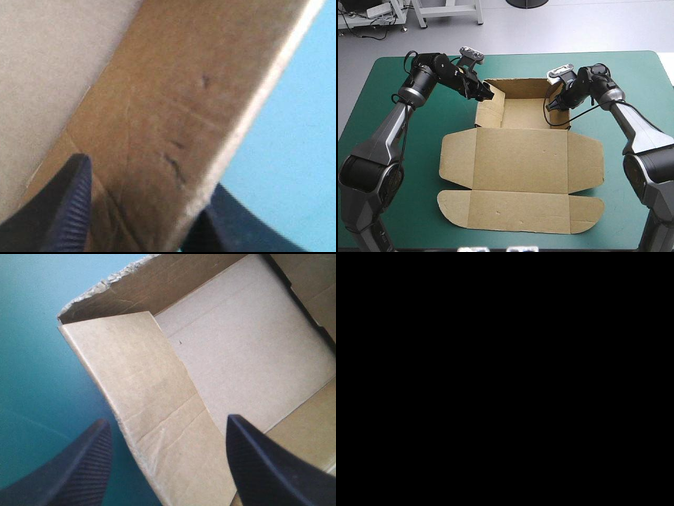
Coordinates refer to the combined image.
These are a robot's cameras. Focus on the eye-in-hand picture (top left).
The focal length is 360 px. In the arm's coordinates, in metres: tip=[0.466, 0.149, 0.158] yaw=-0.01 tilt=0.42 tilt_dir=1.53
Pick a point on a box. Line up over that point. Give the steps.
Box: pixel (204, 72)
Where the gripper would land: (134, 180)
Error right in the image: about 0.019 m
Error up in the image: about 0.034 m
Image right, in the arm's axes = (cos(yaw), sin(yaw)) = (cos(-0.01), sin(-0.01)) = (1.000, -0.010)
Image up, in the arm's axes = (-sin(yaw), cos(yaw)) = (0.010, 1.000)
Move = error right * image right + error up * image up = 0.019 * (1.000, -0.010) + 0.034 * (0.010, 1.000) = (0.019, 0.034) m
Target = tip + move = (0.466, 0.149) + (0.019, 0.034) = (0.485, 0.183) m
Length of the move = sqrt(0.019^2 + 0.034^2) = 0.039 m
Lined up before moving (within 0.02 m)? 0.039 >= 0.02, so no
